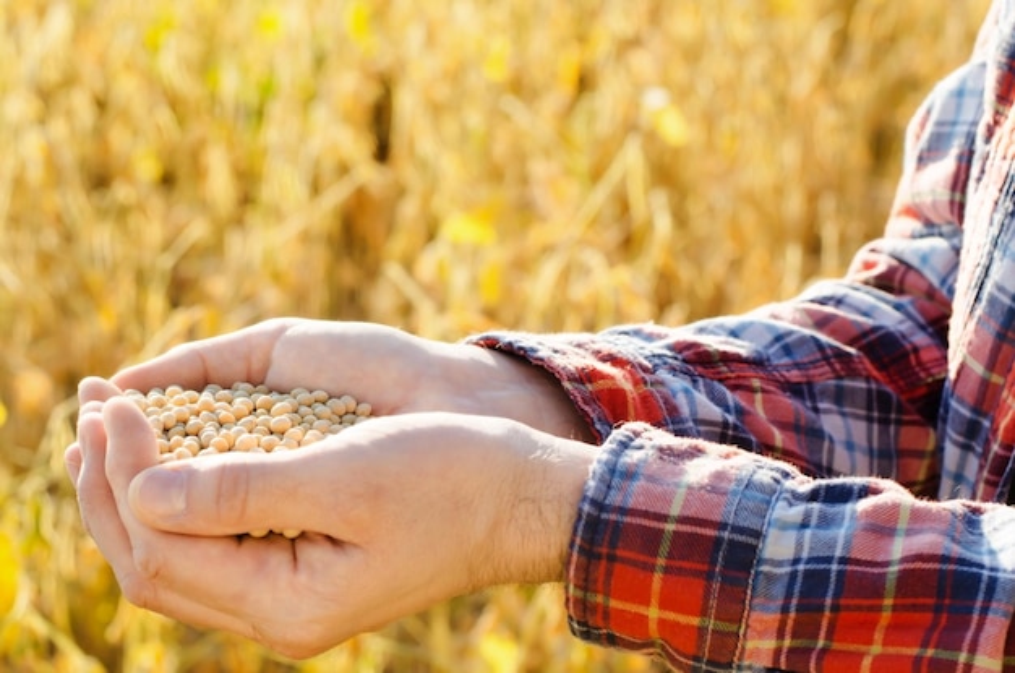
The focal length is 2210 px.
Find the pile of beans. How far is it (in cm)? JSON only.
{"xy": [242, 419], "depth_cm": 84.3}
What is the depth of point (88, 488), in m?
0.79
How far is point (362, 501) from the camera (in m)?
0.74
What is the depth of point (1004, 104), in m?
0.85
